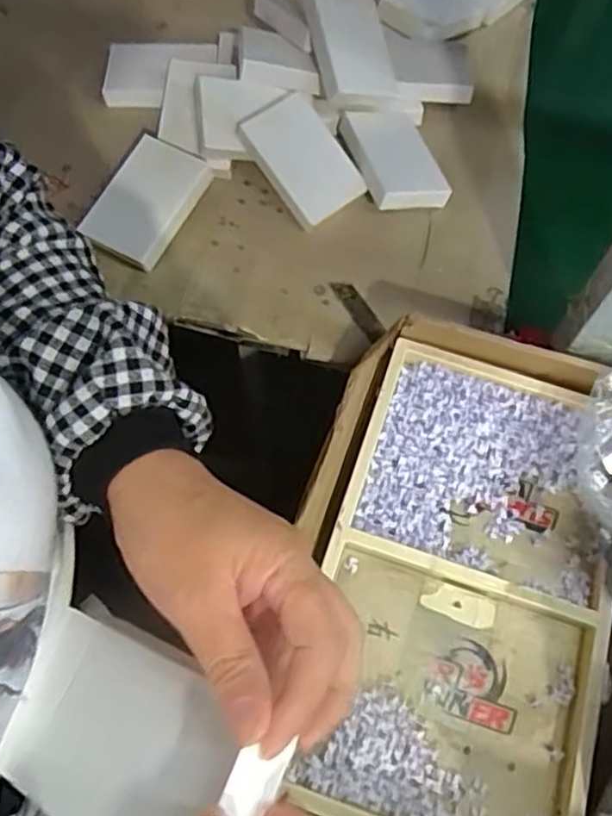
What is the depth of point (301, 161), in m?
0.63
